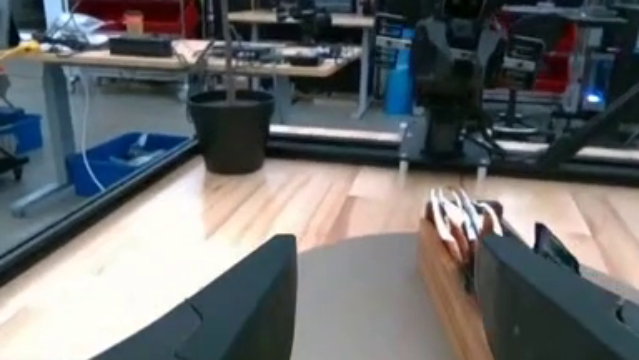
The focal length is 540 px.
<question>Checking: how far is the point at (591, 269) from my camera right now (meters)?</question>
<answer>approximately 0.499 meters</answer>
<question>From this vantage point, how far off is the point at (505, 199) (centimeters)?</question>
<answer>approximately 65.7 centimeters</answer>
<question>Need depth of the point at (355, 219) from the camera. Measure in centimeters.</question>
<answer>approximately 60.2 centimeters</answer>
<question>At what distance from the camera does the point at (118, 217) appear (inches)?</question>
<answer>approximately 23.7 inches</answer>
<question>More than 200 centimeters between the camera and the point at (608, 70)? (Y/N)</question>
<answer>Y</answer>
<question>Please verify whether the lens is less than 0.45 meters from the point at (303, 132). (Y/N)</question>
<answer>N</answer>
